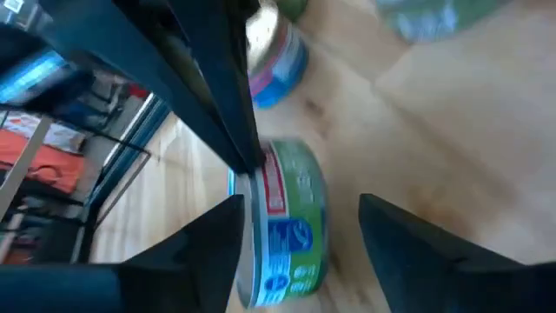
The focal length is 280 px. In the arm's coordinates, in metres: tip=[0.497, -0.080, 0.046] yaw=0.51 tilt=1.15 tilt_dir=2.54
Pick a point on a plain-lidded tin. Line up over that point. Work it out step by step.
Plain-lidded tin: pixel (276, 51)
Going straight down, the gripper lands at: (312, 210)
Gap right in the image ≈ -0.032 m
Gap up in the image ≈ 0.151 m
Image right, in the arm's axes = (cos(yaw), sin(yaw)) = (cos(0.51), sin(0.51)) = (0.873, 0.488)
Image up, in the arm's axes = (-sin(yaw), cos(yaw)) = (-0.488, 0.873)
Move = gap right × image right + gap up × image up = -0.032 × (0.873, 0.488) + 0.151 × (-0.488, 0.873) = (-0.102, 0.116) m
Target = tip + move = (0.497, -0.080) + (-0.102, 0.116) = (0.395, 0.036) m
Length of the move = √((-0.102)² + 0.116²) = 0.154 m
Lined up before the move (within 0.02 m)? 0.154 ≥ 0.02, so no
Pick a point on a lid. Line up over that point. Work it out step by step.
Lid: pixel (261, 27)
Going straight down, the gripper lands at: (312, 210)
Gap right in the image ≈ -0.040 m
Gap up in the image ≈ 0.184 m
Image right, in the arm's axes = (cos(yaw), sin(yaw)) = (cos(0.51), sin(0.51)) = (0.873, 0.488)
Image up, in the arm's axes = (-sin(yaw), cos(yaw)) = (-0.488, 0.873)
Move = gap right × image right + gap up × image up = -0.040 × (0.873, 0.488) + 0.184 × (-0.488, 0.873) = (-0.125, 0.141) m
Target = tip + move = (0.497, -0.080) + (-0.125, 0.141) = (0.372, 0.061) m
Length of the move = √((-0.125)² + 0.141²) = 0.188 m
Lined up before the move (within 0.02 m)? 0.188 ≥ 0.02, so no
